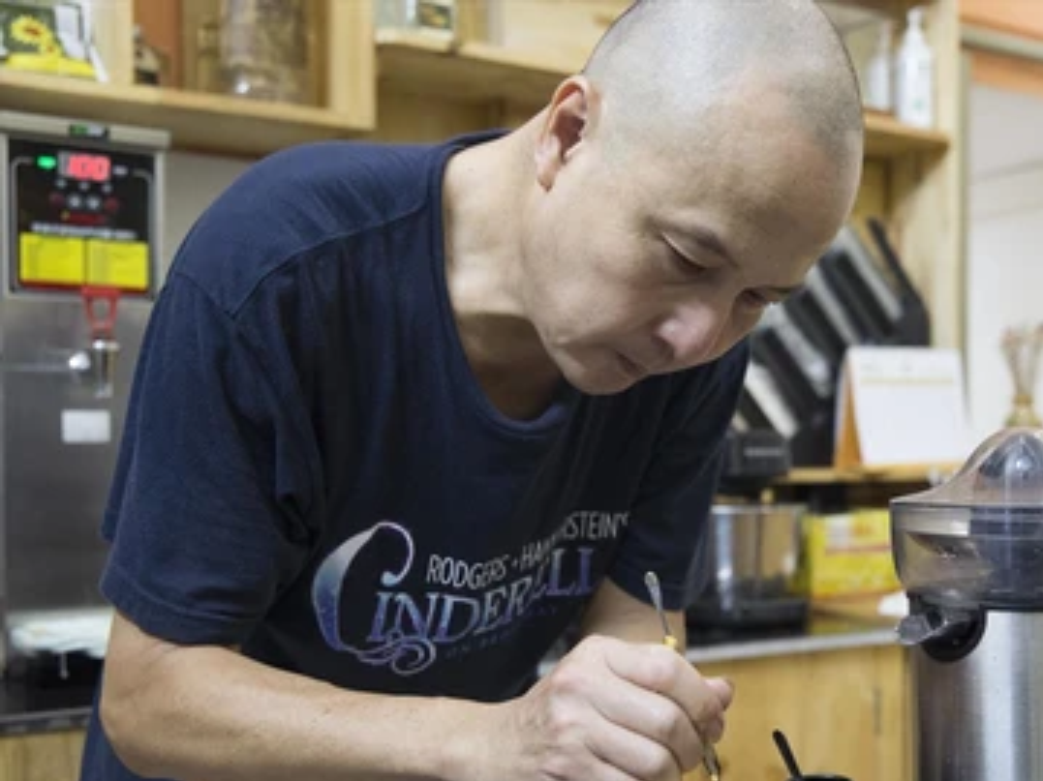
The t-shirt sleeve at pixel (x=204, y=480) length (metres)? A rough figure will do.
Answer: 0.2 meters
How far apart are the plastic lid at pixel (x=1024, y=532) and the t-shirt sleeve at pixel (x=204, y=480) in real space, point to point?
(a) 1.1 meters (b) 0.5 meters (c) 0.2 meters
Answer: b
